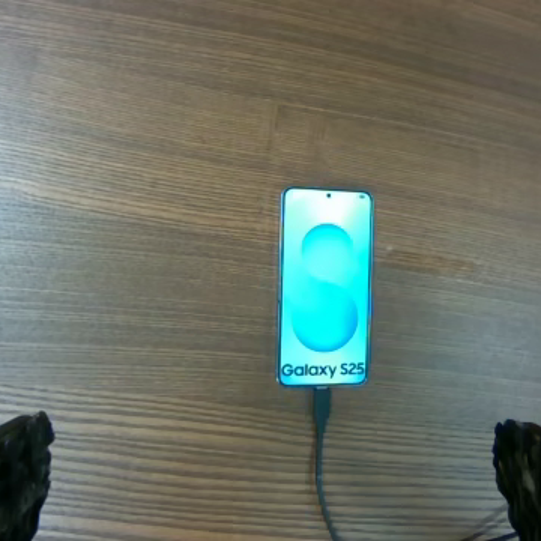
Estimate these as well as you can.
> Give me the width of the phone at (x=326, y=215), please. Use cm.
roughly 6.9cm
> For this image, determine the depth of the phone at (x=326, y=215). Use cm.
35.6cm.
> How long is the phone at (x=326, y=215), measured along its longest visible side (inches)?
Roughly 5.6in.
